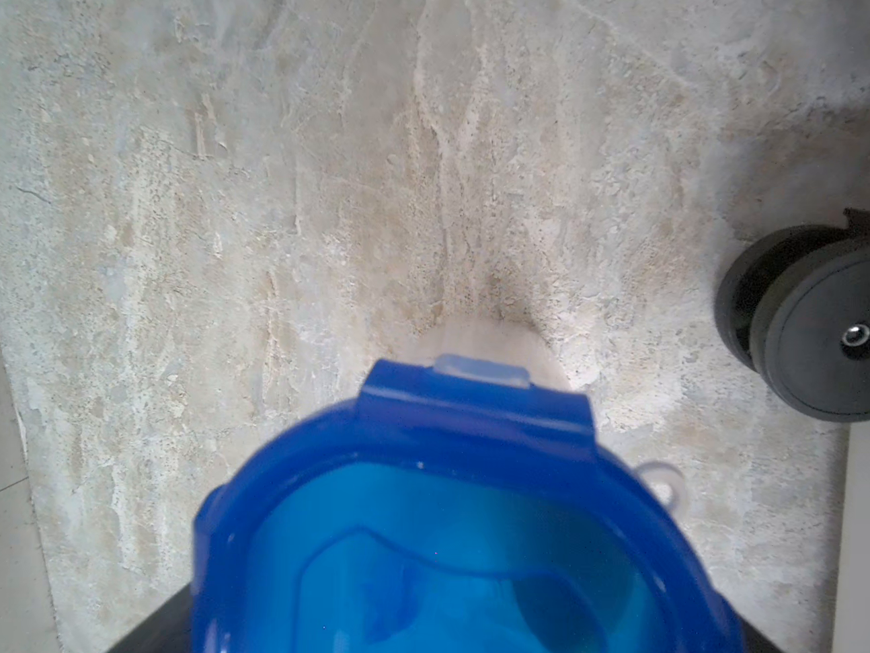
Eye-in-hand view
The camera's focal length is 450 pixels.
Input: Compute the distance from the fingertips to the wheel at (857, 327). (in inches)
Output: 6.2 in
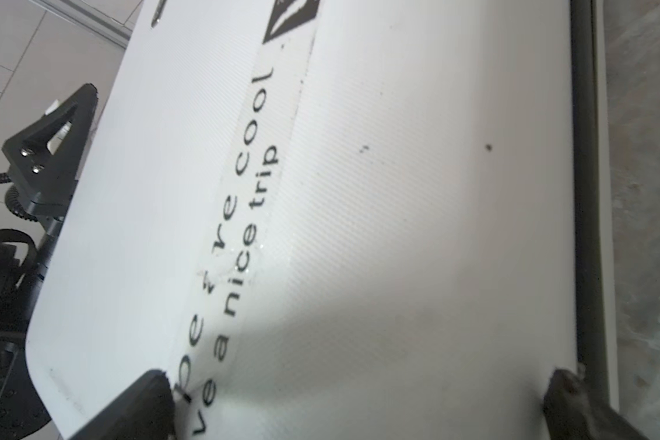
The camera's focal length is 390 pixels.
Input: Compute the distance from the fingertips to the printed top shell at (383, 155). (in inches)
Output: 2.1 in
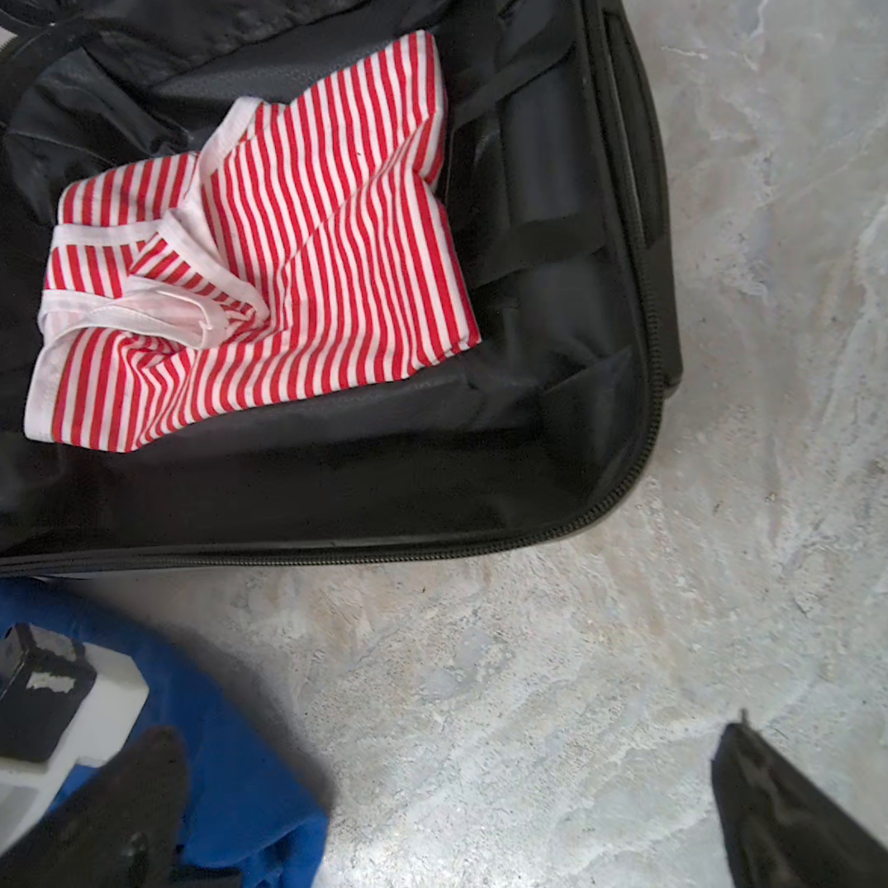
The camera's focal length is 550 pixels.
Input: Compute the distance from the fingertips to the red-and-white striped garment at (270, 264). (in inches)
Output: 12.2 in
